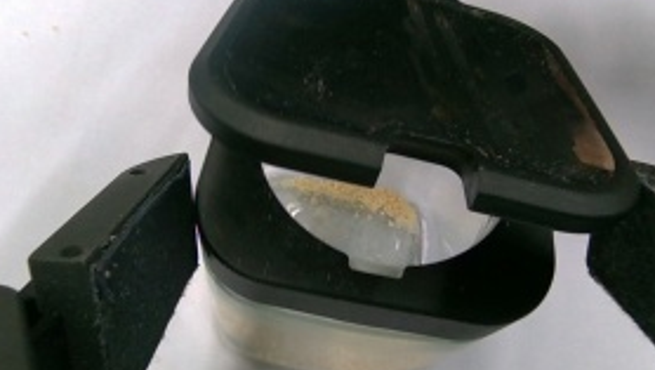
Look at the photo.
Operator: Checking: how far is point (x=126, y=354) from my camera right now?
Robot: 76 mm
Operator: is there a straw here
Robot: no
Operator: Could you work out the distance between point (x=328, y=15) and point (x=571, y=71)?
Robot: 47 mm
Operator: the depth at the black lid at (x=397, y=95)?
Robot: 79 mm
